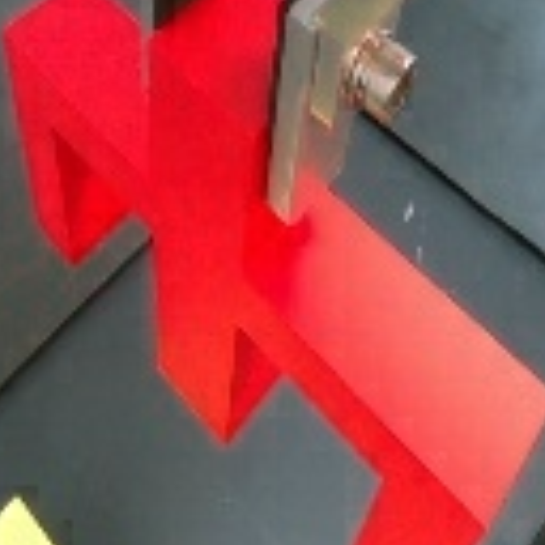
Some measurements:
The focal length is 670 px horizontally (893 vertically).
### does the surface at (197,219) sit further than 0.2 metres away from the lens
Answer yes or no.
No

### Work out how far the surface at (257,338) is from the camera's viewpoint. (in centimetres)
About 16.7 centimetres

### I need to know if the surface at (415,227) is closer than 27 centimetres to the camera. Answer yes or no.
No

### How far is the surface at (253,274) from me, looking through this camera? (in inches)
About 6.3 inches

